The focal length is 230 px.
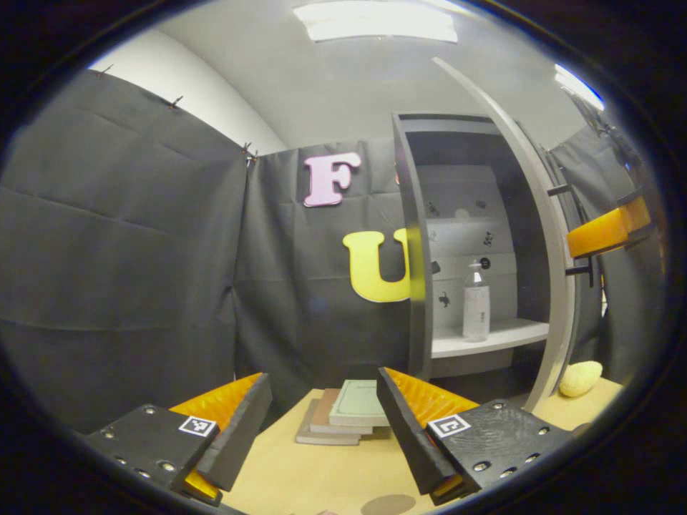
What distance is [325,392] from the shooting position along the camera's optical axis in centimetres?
74.0

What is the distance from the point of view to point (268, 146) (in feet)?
7.099

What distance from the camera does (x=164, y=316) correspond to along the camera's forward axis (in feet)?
1.997

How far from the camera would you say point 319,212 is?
107.5 cm

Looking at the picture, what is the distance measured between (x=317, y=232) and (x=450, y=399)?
0.997 meters

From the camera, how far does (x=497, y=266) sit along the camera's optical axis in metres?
0.666

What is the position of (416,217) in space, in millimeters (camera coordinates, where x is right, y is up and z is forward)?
(169, 106, 503)

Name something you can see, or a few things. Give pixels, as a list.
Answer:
- dark round coaster (387, 505)
- cabinet (415, 286)
- table (310, 472)
- clear bottle (476, 300)

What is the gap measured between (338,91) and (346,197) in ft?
5.686

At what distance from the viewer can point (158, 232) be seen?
2.097ft

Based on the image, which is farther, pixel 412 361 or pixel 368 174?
pixel 368 174

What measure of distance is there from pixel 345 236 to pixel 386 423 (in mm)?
838

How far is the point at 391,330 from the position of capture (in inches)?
34.32

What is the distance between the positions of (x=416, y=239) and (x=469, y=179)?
1.605 ft

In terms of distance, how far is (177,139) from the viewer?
708mm

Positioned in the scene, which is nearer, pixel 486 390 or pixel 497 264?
pixel 486 390

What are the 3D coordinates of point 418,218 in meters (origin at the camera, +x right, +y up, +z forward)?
(0.159, 0.092, 0.454)

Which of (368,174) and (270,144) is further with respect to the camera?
(270,144)
